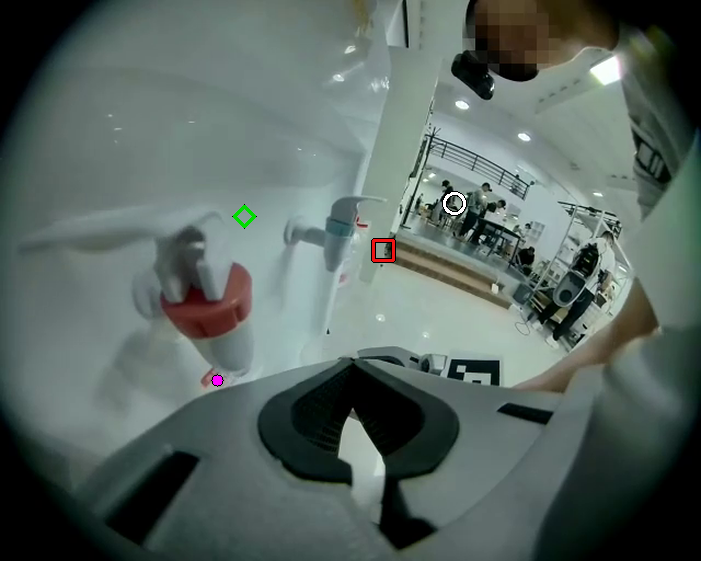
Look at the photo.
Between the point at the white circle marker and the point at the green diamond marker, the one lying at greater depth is the point at the white circle marker.
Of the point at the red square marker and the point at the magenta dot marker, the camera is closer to the point at the magenta dot marker.
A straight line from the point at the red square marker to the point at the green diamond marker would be 1184 mm long.
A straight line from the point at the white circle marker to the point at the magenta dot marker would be 5720 mm long.
